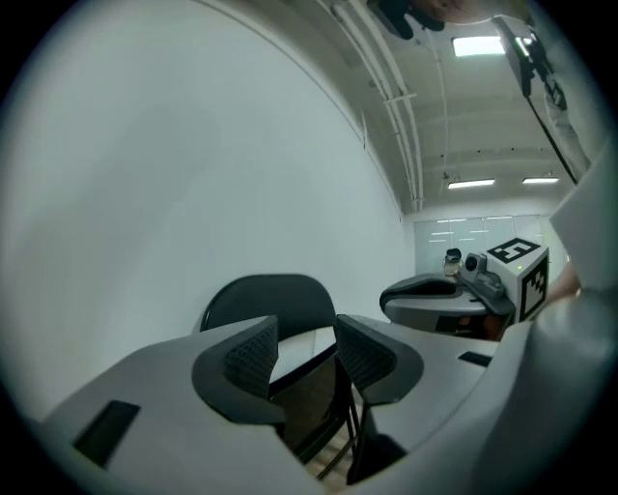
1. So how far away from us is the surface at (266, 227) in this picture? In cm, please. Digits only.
40.3
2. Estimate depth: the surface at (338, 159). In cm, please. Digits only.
75.2
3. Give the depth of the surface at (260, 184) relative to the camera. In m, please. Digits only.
0.385
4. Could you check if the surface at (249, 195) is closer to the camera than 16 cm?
no
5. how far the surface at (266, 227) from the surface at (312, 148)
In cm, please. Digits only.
43.6
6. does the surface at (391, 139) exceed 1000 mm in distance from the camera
yes
